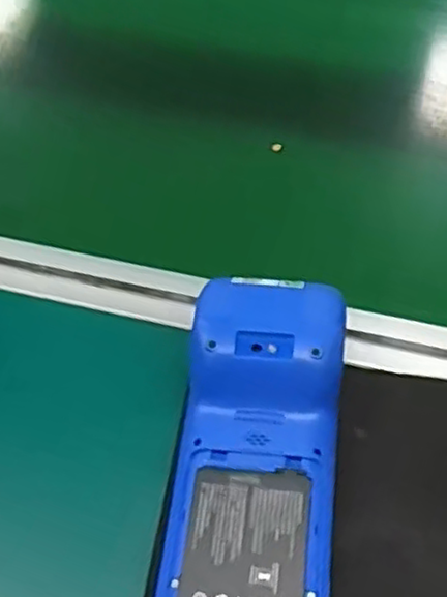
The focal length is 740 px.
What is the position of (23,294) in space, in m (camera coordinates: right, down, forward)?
(-0.137, -0.002, 0.516)

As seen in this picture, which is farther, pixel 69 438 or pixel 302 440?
pixel 69 438

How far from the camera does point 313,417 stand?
378 mm

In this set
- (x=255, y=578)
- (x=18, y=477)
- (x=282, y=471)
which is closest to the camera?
(x=255, y=578)

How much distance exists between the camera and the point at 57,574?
0.539m

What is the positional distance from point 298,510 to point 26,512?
25.8 centimetres

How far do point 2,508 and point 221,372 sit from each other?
9.35 inches

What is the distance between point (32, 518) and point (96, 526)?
0.163ft

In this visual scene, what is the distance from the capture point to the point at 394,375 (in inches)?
16.41

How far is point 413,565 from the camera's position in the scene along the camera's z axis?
0.355m

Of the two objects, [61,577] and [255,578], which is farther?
[61,577]

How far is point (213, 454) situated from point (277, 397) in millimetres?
44

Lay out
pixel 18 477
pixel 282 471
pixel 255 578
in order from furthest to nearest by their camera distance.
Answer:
pixel 18 477 → pixel 282 471 → pixel 255 578

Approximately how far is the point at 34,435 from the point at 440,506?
295mm

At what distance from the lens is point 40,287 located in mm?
525

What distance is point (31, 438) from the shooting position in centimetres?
53.2

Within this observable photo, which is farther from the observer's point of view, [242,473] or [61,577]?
[61,577]

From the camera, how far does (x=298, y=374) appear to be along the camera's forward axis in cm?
37.3

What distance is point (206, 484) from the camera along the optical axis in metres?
0.368

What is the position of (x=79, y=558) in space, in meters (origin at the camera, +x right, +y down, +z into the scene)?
(-0.107, 0.193, 0.544)

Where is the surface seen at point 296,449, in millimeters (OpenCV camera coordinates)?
(37, 77, 369)

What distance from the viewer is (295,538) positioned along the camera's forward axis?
344 mm

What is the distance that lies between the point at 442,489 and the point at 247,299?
0.474ft
